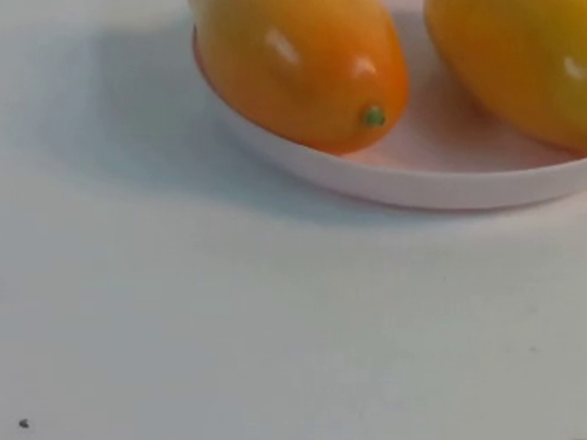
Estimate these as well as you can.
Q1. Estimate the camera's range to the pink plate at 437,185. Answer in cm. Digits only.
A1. 33.8

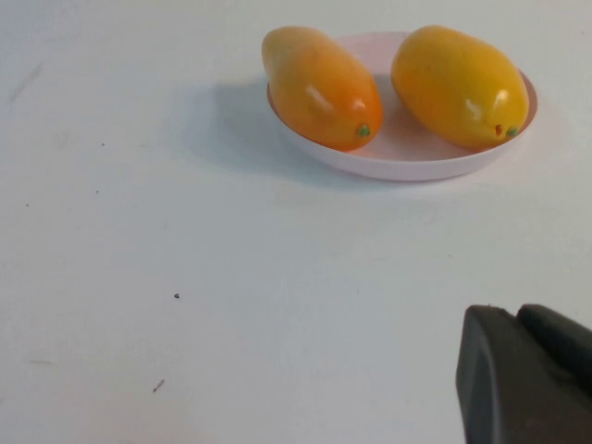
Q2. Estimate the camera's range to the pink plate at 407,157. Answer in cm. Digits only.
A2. 36.4

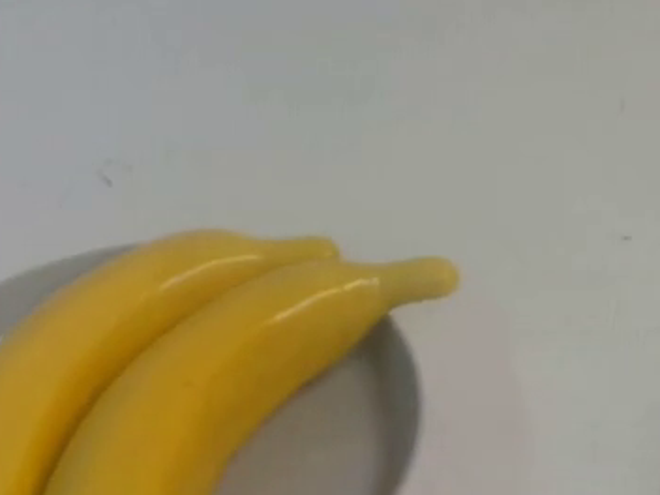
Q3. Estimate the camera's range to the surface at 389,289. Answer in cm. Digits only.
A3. 36.2

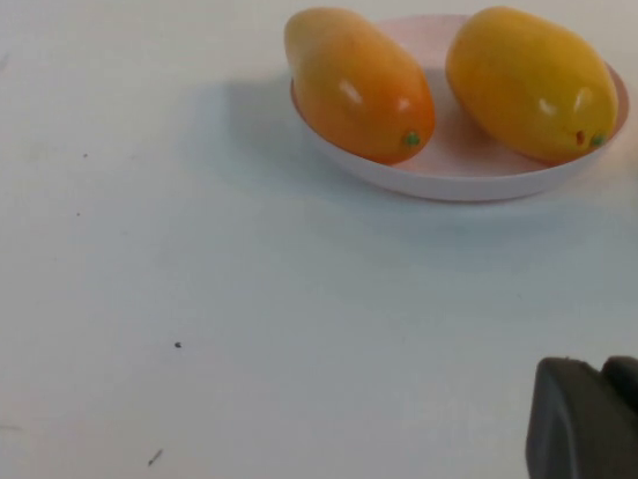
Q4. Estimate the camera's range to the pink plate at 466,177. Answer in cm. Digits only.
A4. 33.5

